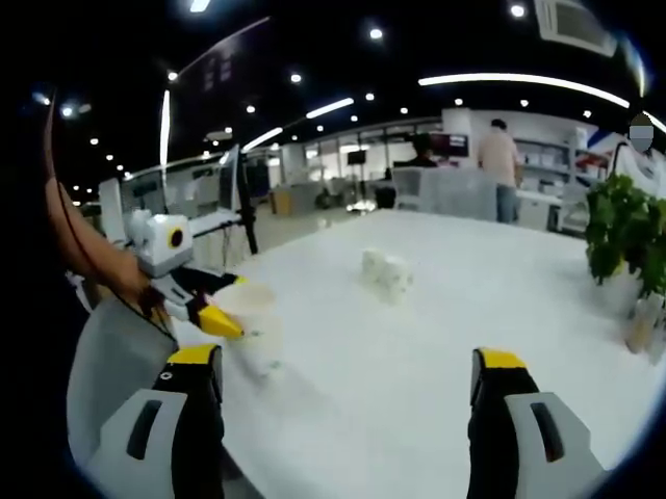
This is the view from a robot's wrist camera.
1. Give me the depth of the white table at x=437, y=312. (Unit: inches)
14.1 in.
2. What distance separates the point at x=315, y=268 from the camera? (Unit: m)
0.589 m.
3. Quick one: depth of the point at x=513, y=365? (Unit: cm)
6.9 cm.
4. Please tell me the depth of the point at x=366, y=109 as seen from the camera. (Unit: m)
4.750 m.
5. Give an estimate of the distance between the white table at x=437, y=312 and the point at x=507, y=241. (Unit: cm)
52.9 cm.
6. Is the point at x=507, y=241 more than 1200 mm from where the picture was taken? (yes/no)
No.
